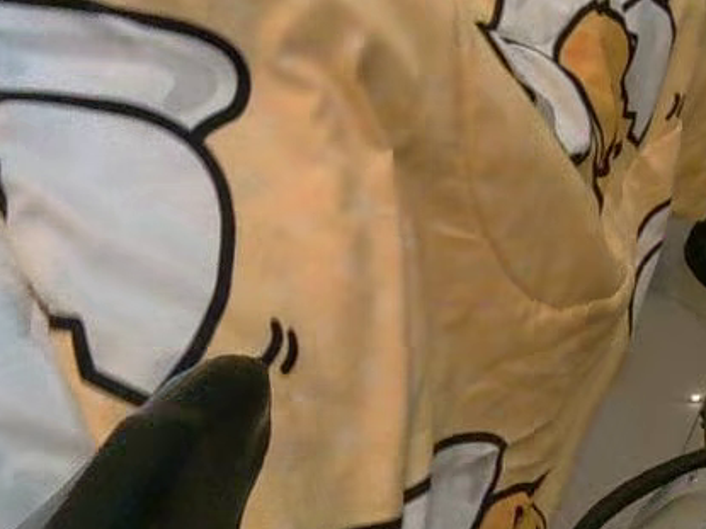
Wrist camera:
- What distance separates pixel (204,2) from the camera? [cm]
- 29.5 centimeters
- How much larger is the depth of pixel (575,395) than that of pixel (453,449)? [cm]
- 6.0 centimeters
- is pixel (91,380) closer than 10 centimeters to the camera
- no
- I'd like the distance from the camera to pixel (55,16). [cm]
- 29.4 centimeters
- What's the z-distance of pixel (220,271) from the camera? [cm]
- 27.0 centimeters
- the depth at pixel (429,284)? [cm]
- 34.8 centimeters
